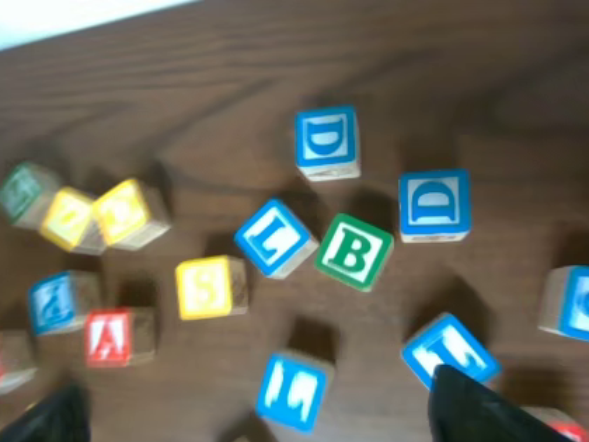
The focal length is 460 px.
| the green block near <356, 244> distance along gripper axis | 5.2 inches |
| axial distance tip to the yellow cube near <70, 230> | 7.4 inches |
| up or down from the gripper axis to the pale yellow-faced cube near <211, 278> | down |
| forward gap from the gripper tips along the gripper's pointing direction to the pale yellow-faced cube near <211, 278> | 5.7 inches |
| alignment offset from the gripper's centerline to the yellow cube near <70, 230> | 4.3 inches left, then 1.4 inches down |
